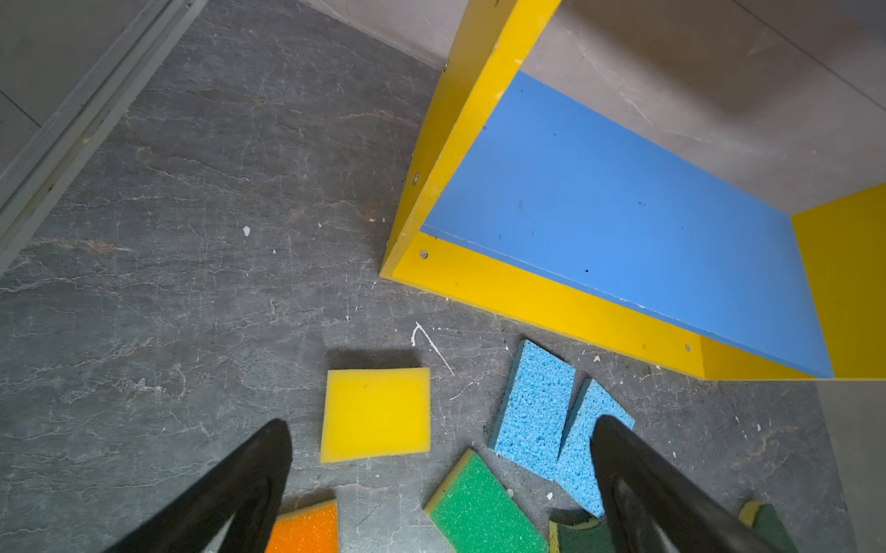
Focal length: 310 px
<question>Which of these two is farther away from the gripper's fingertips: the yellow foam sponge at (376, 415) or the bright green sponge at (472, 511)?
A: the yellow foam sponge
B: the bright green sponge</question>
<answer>B</answer>
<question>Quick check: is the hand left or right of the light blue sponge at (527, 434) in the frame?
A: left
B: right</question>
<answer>A</answer>
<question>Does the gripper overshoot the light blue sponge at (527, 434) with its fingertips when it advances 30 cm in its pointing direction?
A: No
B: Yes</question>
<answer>B</answer>
